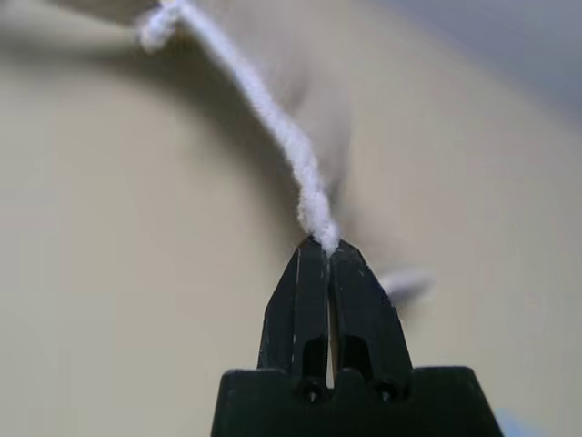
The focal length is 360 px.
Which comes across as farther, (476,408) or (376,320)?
(376,320)

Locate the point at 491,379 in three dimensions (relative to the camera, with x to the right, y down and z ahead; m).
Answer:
(0.185, 0.144, 0.320)

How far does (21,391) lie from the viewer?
19.9cm

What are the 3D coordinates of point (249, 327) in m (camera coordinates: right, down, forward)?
(-0.028, 0.083, 0.277)

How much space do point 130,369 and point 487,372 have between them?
0.303m

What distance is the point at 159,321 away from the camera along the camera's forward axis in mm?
256

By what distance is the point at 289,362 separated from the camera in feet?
0.247

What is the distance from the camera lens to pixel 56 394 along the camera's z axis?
0.203 meters

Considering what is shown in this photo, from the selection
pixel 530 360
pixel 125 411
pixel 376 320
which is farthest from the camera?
pixel 530 360

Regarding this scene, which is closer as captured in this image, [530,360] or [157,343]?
[157,343]

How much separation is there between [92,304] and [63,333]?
2.6 centimetres

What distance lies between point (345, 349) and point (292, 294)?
0.020 metres

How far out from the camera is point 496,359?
0.341m

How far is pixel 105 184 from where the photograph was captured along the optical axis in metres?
0.330

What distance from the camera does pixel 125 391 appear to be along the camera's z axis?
216 mm

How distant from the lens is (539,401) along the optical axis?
320mm

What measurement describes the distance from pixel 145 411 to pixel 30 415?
0.059m

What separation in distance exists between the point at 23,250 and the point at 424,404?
292 millimetres

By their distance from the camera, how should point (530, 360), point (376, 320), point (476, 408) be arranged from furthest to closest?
point (530, 360) > point (376, 320) > point (476, 408)

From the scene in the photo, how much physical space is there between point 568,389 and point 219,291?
348 millimetres

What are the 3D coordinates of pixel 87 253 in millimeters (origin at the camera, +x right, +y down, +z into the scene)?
(-153, 26, 275)

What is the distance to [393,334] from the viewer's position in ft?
0.268

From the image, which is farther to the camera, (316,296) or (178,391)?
(178,391)
